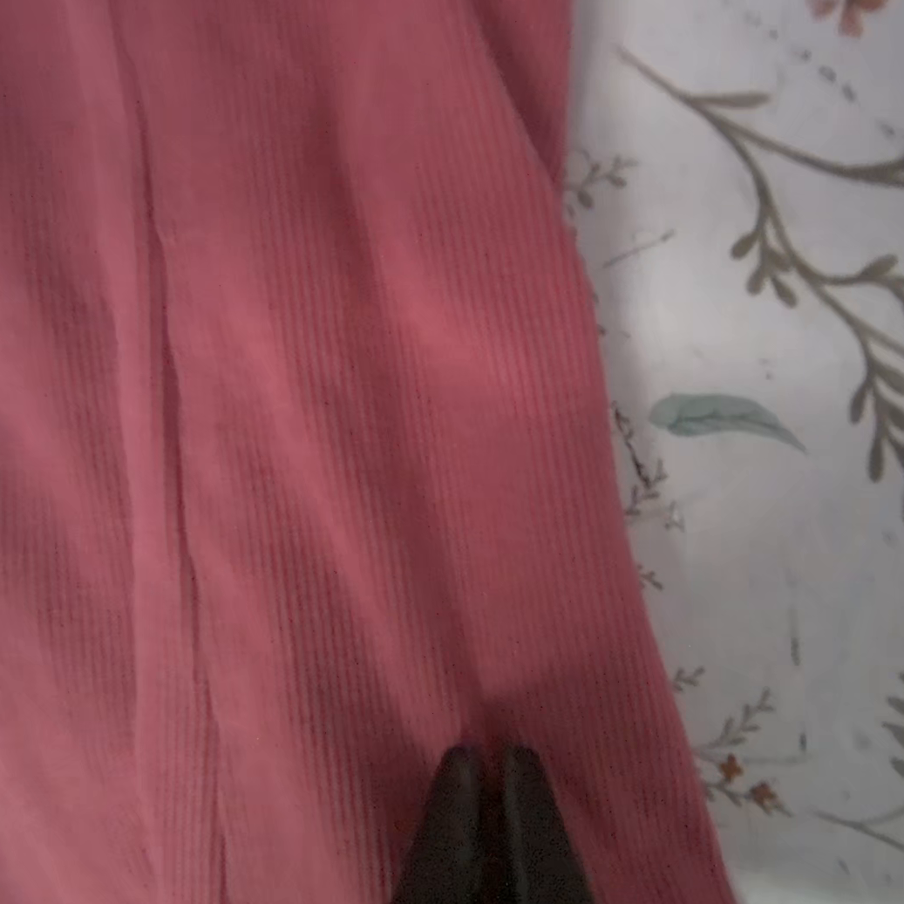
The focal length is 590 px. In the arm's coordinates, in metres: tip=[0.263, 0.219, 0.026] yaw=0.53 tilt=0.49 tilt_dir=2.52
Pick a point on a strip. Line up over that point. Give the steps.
Strip: at (250, 393)
Where the gripper would land: (501, 741)
Gap right in the picture ~ -0.039 m
Gap up in the picture ~ 0.059 m
Picture right, in the arm's axes = (cos(yaw), sin(yaw)) = (cos(0.53), sin(0.53)) = (0.863, 0.506)
Picture up, in the arm's axes = (-sin(yaw), cos(yaw)) = (-0.506, 0.863)
Move = gap right * picture right + gap up * picture up = -0.039 * (0.863, 0.506) + 0.059 * (-0.506, 0.863) = (-0.064, 0.031) m
New position = tip + move = (0.263, 0.219) + (-0.064, 0.031) = (0.199, 0.250) m
Length of the move = sqrt((-0.064)**2 + 0.031**2) = 0.071 m
Lined up before the move (within 0.02 m)? 0.071 >= 0.02, so no
